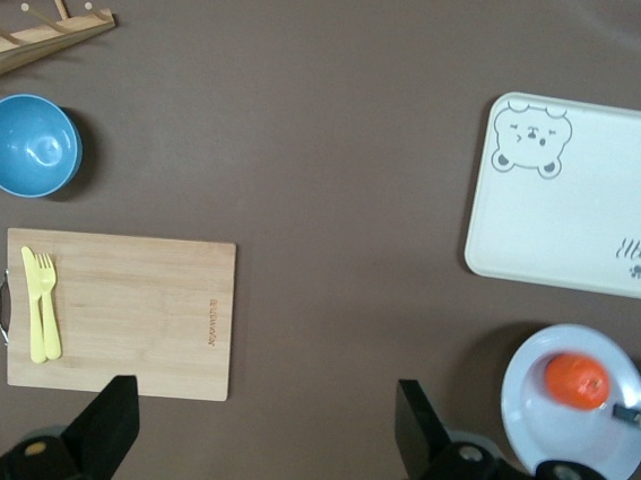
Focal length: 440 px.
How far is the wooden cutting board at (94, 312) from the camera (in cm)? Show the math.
Physical span ≈ 32.3 cm
Edge pixels: (12, 307), (231, 322)
Span in the image = √((231 − 12)² + (322 − 307)²) = 220 px
Distance from the camera = focal length × physical span ÷ span in the image = 440 × 32.3 ÷ 220 = 64.6 cm
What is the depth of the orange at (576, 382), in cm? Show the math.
Physical span ≈ 7.7 cm
Edge pixels: (569, 405), (585, 356)
Span in the image = √((585 − 569)² + (405 − 356)²) = 52 px
Distance from the camera = focal length × physical span ÷ span in the image = 440 × 7.7 ÷ 52 = 65.2 cm
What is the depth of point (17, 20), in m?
0.611
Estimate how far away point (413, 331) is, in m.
0.659
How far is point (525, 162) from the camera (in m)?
0.636
